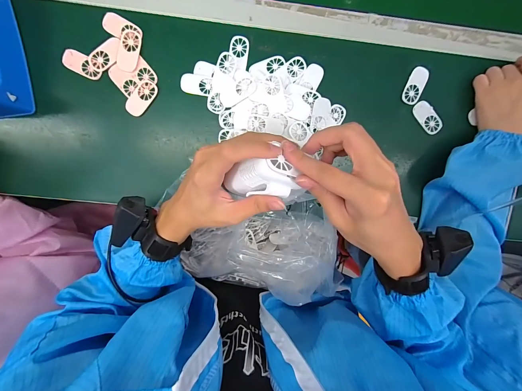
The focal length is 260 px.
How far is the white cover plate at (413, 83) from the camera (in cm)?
41.8
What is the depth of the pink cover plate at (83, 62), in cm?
39.2
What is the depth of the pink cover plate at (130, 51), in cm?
38.9
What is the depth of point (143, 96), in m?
0.399
